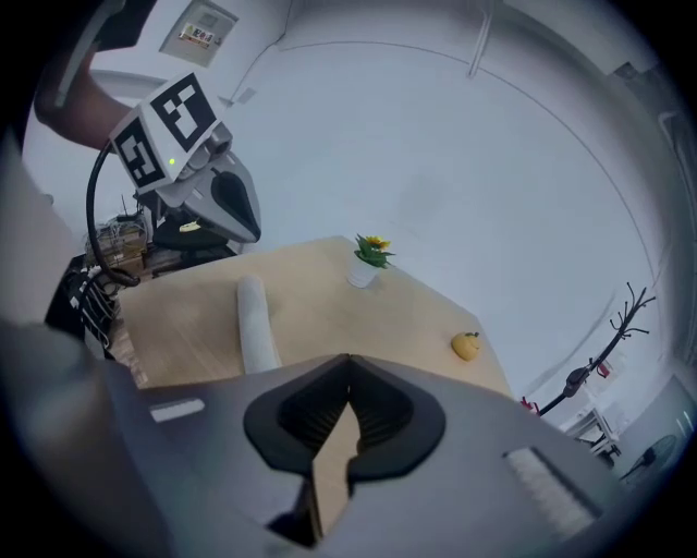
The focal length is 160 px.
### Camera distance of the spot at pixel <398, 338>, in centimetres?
41.6cm

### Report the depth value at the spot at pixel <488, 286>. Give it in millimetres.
797mm

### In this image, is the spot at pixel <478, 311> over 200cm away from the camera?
Nope

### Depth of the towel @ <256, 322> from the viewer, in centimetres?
25.6cm

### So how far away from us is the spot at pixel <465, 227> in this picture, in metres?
0.764m

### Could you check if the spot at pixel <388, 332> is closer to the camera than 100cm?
Yep

